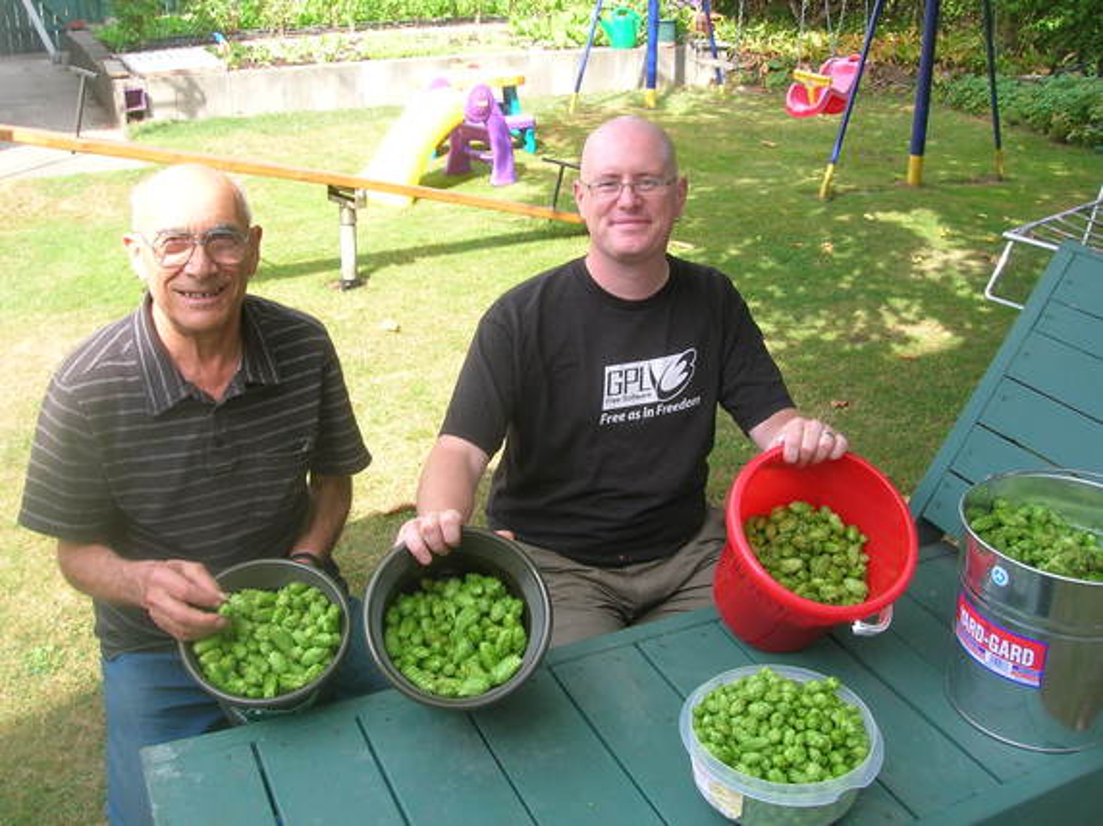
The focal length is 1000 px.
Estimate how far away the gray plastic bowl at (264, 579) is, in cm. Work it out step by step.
Edges: (178, 644), (348, 644)
Real size ≈ 32.2 cm
Size in pixels = 348 − 178 = 170 px
Distance from the camera = focal length × real size / size in pixels = 1000 × 32.2 / 170 = 189.4 cm
